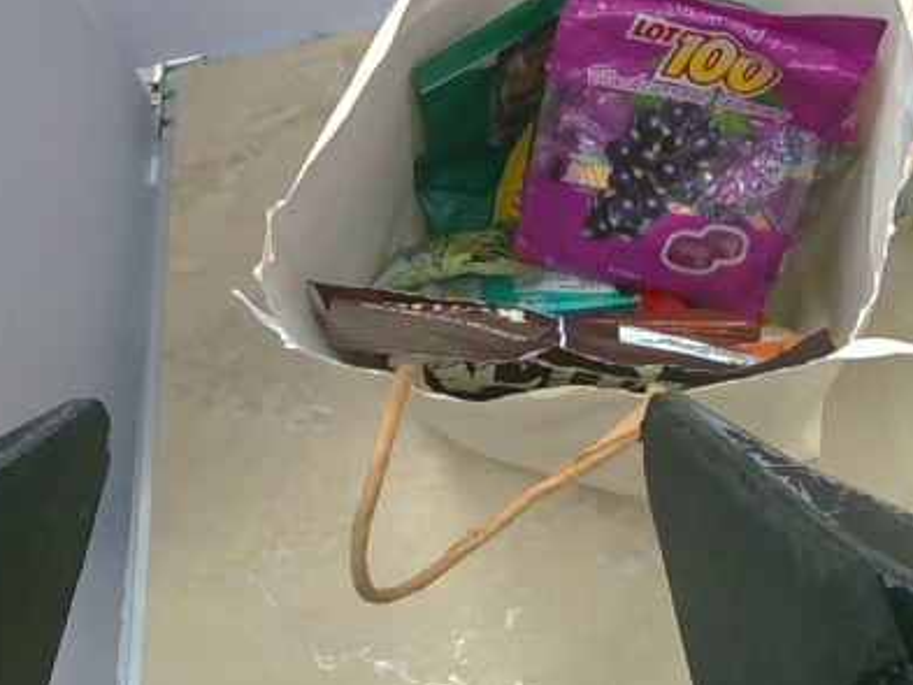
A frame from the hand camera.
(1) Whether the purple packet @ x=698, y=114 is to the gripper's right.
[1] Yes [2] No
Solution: 1
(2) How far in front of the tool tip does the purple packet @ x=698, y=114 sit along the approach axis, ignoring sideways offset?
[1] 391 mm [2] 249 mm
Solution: 2
